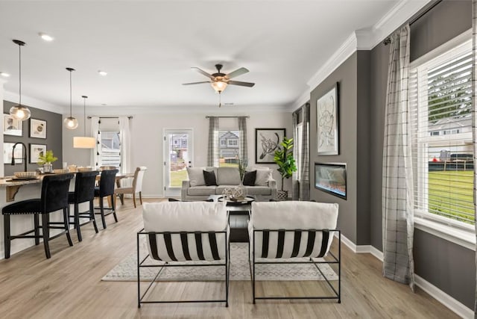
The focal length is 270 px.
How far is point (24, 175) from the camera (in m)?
3.486
